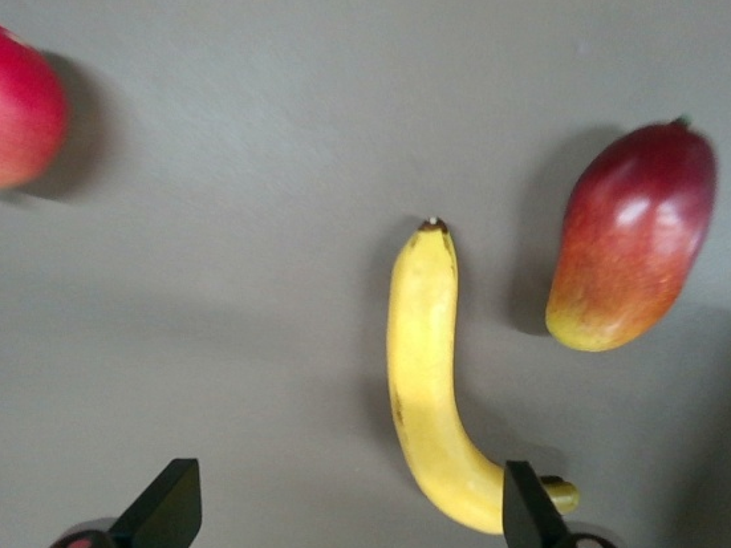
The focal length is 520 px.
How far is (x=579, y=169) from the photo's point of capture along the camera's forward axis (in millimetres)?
286

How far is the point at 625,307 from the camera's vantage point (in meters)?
0.245

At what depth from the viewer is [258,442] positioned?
12.47 inches

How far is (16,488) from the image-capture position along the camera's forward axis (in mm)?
328

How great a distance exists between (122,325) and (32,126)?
118mm

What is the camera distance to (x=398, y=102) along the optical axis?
11.27 inches

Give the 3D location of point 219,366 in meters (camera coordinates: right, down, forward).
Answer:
(-0.088, 0.056, 0.311)

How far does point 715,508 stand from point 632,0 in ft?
1.007

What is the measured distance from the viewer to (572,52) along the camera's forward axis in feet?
0.913

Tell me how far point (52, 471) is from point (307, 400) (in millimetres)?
170

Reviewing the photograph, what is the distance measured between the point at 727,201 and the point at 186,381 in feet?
1.095

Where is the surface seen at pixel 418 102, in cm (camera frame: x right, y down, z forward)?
(2.9, -9.4, 28.6)

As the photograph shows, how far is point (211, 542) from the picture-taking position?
32.7 centimetres

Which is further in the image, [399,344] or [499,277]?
[499,277]

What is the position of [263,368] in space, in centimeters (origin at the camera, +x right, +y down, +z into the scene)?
(-6.1, 5.7, 31.0)

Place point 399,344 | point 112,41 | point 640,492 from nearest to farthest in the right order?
1. point 399,344
2. point 112,41
3. point 640,492

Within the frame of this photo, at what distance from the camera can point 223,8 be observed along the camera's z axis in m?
0.284

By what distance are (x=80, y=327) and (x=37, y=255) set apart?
4.8 centimetres

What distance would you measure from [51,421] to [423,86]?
0.988 feet

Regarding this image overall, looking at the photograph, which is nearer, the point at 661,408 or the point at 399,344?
the point at 399,344

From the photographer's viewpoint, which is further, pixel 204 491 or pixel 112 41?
pixel 204 491

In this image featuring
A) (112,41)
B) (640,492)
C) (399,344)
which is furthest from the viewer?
(640,492)

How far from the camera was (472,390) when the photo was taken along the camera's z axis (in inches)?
12.06
